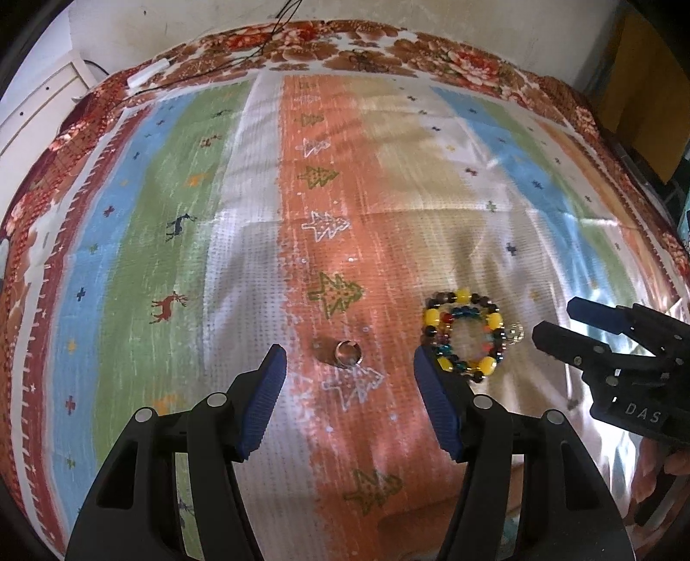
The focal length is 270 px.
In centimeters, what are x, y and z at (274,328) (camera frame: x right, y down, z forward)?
(-5.4, 3.1, 18.3)

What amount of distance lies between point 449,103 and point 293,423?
0.57m

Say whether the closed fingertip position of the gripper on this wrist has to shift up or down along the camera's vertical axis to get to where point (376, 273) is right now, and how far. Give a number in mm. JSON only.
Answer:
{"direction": "up", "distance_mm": 44}

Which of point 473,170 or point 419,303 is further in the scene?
point 473,170

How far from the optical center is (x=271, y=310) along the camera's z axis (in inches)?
7.44

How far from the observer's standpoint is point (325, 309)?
7.73 inches

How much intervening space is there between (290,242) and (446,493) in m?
0.24

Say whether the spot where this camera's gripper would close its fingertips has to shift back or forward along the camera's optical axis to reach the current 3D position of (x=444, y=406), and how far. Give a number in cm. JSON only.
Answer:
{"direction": "back", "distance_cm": 5.1}

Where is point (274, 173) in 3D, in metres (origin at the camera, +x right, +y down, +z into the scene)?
(-0.082, -0.121, 0.261)

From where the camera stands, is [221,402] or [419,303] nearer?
[221,402]

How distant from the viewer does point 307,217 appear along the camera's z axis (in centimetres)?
23.7

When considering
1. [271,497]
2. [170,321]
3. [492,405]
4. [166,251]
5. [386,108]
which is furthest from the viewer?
[386,108]

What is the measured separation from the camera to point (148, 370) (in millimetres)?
151

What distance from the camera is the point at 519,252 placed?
241 millimetres

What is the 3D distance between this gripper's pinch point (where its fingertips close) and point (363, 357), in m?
0.06

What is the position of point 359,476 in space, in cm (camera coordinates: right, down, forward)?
(0.7, 12.5, 14.1)

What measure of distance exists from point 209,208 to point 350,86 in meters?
0.36

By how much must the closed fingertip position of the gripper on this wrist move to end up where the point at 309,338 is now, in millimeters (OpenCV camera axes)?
(-28, 3, 53)

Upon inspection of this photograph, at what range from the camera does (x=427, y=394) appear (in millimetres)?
97

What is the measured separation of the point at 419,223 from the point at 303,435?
20.6 cm

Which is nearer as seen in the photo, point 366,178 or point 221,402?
point 221,402

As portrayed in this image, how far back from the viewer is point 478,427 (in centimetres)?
6.6

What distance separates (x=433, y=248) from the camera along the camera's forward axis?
23.3 cm

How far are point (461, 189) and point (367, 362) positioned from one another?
0.22 m

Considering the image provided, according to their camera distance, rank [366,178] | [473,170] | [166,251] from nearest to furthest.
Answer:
[166,251] < [366,178] < [473,170]

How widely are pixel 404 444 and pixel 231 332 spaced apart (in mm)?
145

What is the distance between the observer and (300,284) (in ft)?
0.67
